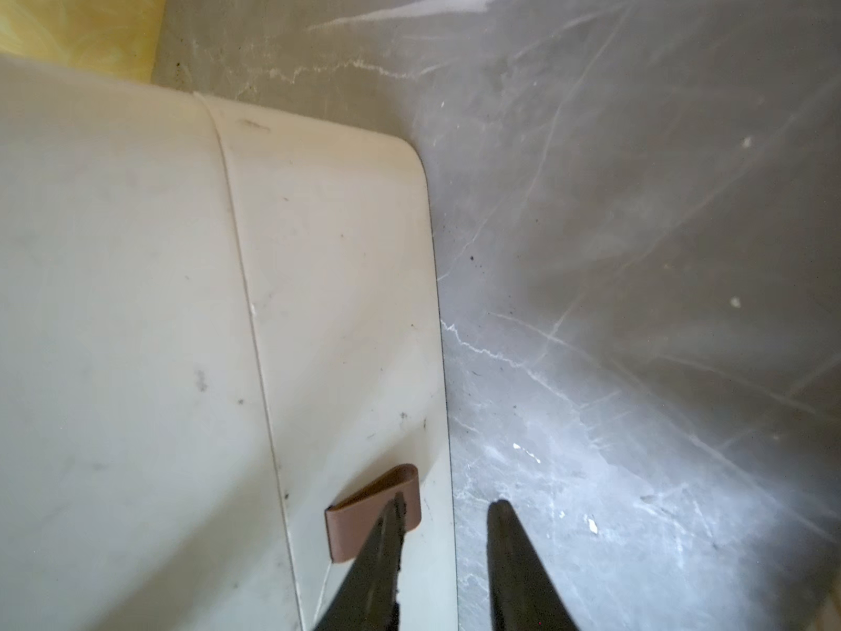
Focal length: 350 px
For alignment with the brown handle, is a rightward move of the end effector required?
No.
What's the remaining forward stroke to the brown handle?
Around 1.6 cm forward.
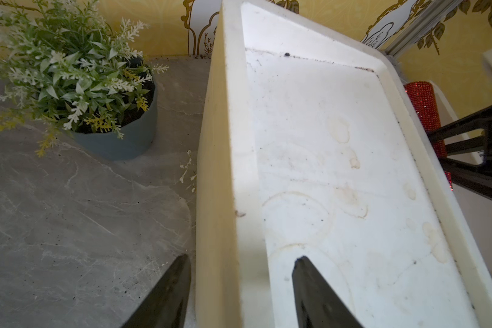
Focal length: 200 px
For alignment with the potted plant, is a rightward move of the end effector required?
No.
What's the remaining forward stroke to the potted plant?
Around 15.4 cm forward.
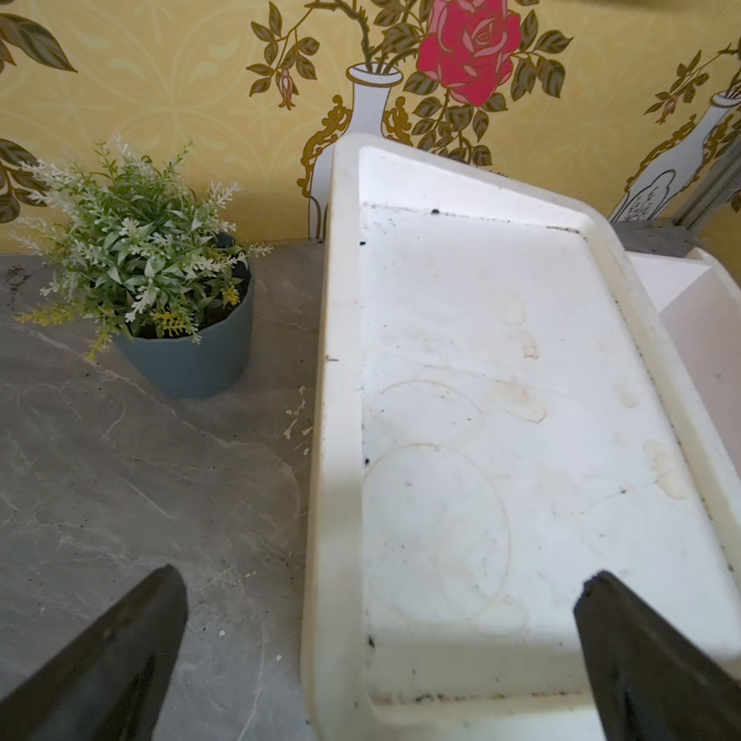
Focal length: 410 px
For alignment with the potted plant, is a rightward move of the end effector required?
No.
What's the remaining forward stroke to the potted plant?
Around 23.9 cm forward.
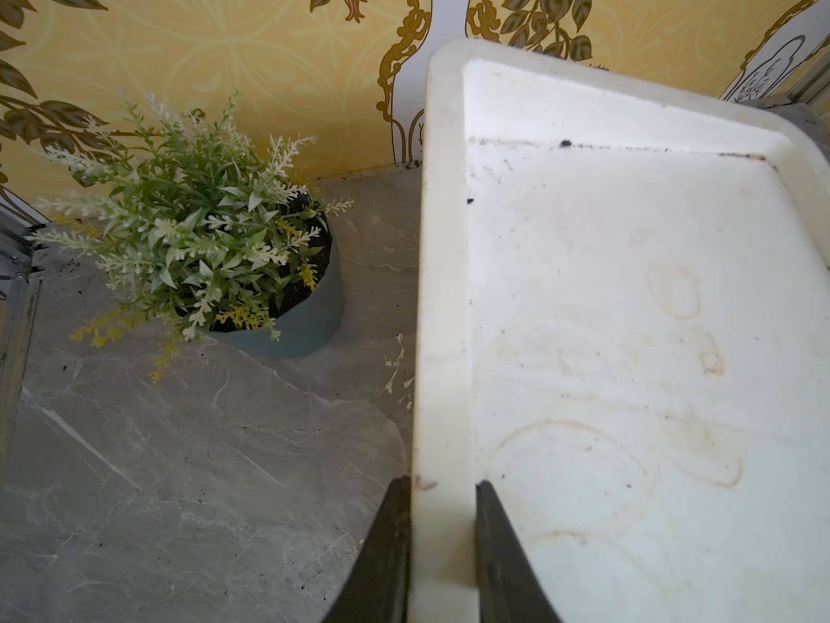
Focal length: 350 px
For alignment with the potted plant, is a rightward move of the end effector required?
No.
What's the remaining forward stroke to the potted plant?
Around 14.3 cm forward.
